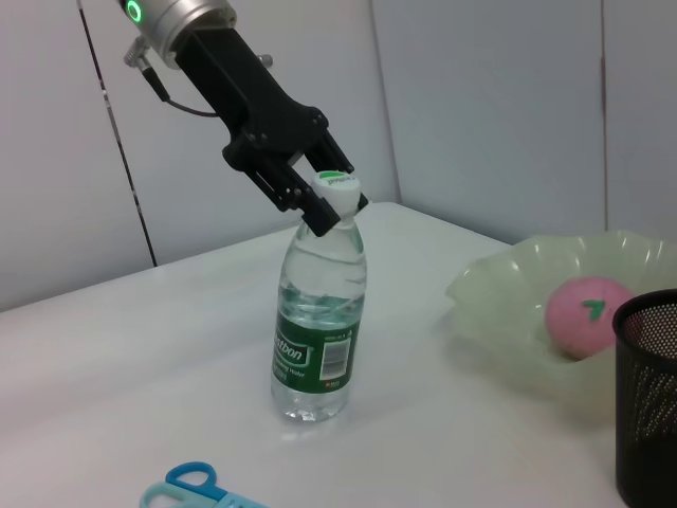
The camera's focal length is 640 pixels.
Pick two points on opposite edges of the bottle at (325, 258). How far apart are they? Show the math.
Real span ≈ 18.6 cm
Endpoints: (307, 420), (335, 171)
Apparent span = √((335 − 307)² + (420 − 171)²) = 251 px
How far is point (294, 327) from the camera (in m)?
0.439
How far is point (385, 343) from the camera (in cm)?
56.8
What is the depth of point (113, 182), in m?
0.829
